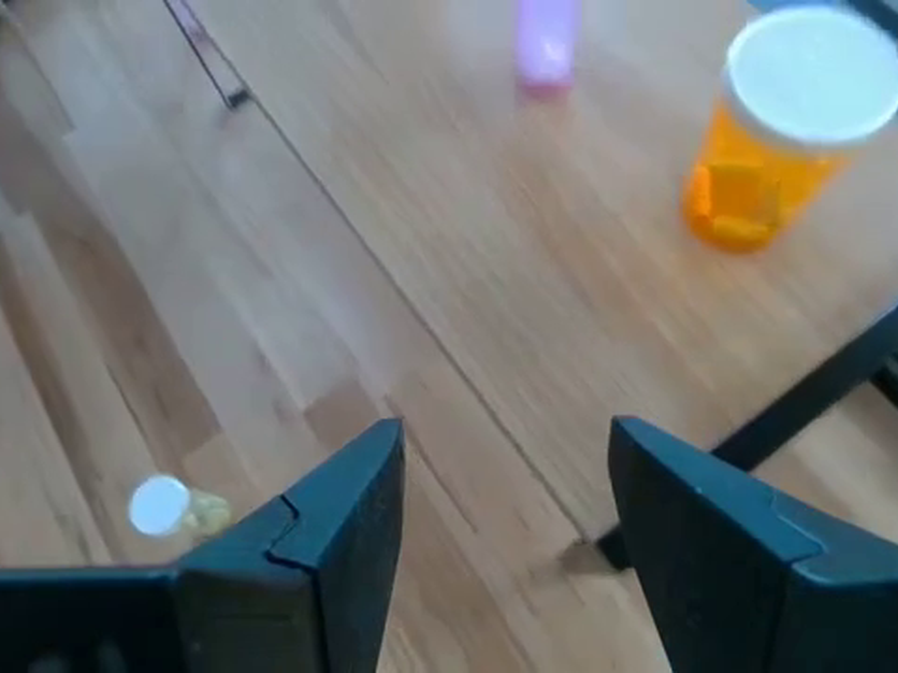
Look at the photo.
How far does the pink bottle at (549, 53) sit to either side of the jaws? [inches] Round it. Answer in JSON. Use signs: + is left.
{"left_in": -1}

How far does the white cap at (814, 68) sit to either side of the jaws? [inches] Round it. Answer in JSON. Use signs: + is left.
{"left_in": -3}

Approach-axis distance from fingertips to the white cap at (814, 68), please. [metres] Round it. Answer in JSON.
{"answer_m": 0.08}

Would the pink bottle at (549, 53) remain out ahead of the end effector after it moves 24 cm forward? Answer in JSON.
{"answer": false}

